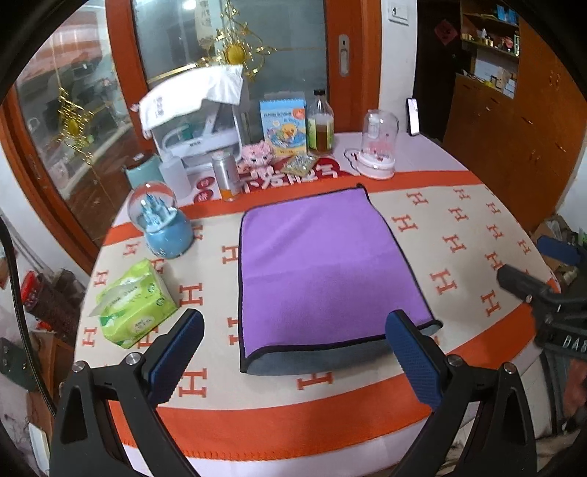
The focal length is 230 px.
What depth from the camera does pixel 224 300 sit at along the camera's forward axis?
345 mm

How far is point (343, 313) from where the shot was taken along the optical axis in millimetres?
314

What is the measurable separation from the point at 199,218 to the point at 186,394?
0.363 meters

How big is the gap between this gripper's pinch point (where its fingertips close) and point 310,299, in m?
0.209

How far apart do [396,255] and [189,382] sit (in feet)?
1.299

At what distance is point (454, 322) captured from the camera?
0.283 meters

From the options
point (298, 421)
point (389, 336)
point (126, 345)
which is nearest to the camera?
point (389, 336)

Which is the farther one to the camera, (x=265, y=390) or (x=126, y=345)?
(x=126, y=345)

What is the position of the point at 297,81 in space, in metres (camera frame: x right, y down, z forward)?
(0.018, -0.561, 0.606)

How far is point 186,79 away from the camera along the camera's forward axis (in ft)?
1.358

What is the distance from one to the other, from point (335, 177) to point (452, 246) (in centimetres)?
32.6

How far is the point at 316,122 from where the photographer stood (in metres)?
0.539

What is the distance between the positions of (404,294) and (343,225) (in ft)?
0.568

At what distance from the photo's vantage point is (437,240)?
392 mm

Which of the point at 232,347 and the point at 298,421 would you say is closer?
the point at 298,421

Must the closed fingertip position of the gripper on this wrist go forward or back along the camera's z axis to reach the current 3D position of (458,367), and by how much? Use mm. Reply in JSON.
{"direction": "back", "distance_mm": 71}

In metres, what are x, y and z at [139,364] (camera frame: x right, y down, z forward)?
(-0.057, 0.044, 0.063)

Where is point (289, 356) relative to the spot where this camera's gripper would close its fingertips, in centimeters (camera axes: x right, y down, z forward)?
(-0.3, 10.0, 13.2)

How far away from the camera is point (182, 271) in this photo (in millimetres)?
385

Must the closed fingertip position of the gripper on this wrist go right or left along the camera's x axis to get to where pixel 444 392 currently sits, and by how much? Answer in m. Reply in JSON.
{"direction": "right", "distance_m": 0.053}

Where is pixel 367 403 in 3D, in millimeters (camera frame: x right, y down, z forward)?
(97, 201, 230)

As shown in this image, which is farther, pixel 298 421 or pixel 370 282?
pixel 370 282

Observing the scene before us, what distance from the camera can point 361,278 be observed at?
1.147ft

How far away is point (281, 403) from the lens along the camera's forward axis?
24.1cm

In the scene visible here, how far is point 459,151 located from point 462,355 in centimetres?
226.9

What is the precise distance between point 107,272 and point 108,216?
0.722 meters

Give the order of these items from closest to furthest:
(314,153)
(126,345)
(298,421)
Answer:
(298,421) < (126,345) < (314,153)
